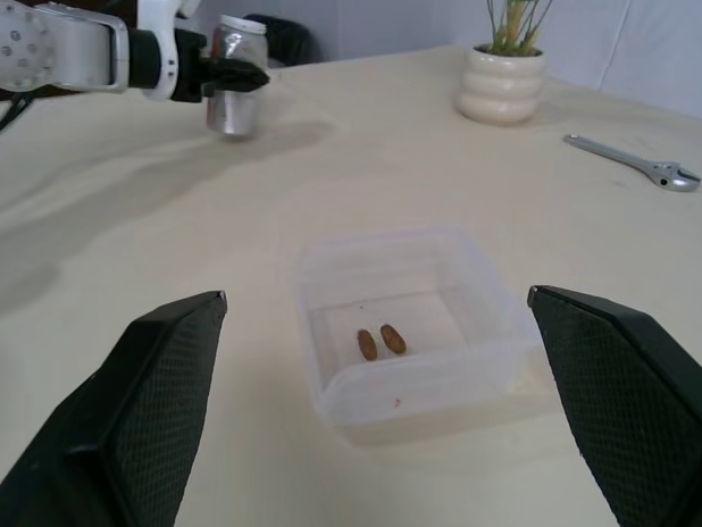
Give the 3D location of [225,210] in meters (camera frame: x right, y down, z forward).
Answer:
(-0.102, -0.043, 0.362)

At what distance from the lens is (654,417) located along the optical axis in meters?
0.063

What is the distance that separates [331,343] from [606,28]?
0.655 meters

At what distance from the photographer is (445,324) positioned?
10.25 inches

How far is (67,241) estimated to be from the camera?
326 millimetres

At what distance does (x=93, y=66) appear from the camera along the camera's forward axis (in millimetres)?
322

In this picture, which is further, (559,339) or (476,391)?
(476,391)

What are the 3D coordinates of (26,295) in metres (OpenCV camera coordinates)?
(-0.205, 0.020, 0.277)

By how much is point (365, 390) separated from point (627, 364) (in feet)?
0.502

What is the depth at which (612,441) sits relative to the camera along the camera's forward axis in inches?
2.85

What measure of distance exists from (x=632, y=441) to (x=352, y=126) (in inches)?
19.33

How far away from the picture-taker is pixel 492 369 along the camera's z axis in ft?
0.751

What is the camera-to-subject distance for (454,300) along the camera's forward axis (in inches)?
10.85

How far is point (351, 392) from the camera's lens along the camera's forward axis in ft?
0.687

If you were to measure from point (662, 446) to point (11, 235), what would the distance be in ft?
1.326

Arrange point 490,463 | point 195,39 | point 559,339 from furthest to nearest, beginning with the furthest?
point 195,39 → point 490,463 → point 559,339

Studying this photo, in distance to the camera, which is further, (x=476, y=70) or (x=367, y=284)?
(x=476, y=70)

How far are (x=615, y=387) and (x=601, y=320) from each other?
0.036ft

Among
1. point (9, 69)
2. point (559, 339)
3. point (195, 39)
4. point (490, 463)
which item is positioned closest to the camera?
point (559, 339)

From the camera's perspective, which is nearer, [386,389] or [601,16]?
[386,389]

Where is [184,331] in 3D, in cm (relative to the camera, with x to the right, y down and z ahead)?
(-2.9, 1.2, 7.6)

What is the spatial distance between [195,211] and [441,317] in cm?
21.6

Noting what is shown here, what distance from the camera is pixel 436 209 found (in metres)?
0.363
